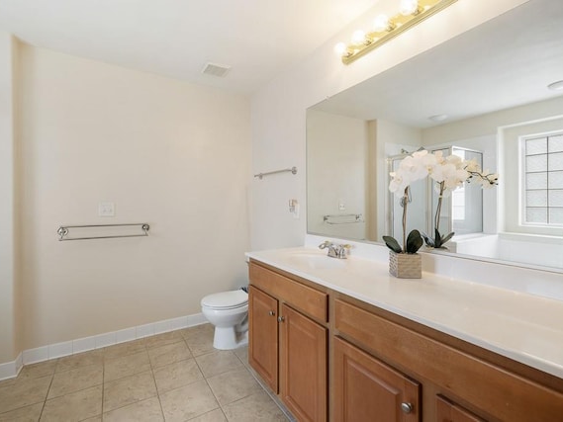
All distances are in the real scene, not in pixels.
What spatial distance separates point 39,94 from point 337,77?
2.19m

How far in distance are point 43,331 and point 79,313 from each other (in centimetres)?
24

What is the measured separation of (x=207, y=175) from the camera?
268 cm

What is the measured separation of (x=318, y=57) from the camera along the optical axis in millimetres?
1982

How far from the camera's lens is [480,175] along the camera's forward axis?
1161 millimetres

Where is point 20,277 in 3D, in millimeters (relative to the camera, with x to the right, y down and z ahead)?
(-1899, 482, 1925)

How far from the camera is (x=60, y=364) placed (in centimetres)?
197

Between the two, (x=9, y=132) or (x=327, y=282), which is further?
(x=9, y=132)

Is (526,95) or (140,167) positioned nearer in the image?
(526,95)

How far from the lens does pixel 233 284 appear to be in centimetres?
286

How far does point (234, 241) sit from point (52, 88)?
6.44ft

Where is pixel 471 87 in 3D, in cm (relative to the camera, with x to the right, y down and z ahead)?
(83, -54, 120)

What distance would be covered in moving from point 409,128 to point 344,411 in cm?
136

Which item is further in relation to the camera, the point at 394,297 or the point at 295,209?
the point at 295,209

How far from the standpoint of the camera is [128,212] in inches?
91.3

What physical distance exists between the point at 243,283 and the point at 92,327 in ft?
4.49

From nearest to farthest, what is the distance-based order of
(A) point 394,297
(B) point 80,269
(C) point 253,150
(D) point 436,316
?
(D) point 436,316
(A) point 394,297
(B) point 80,269
(C) point 253,150

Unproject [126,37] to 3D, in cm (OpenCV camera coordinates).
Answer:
(-108, -121, 186)

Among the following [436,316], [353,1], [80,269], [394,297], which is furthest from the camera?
[80,269]

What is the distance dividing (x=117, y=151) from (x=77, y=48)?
0.78 m

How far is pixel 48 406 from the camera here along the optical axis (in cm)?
155

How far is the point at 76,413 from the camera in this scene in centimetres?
150

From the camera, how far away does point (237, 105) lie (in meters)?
2.83
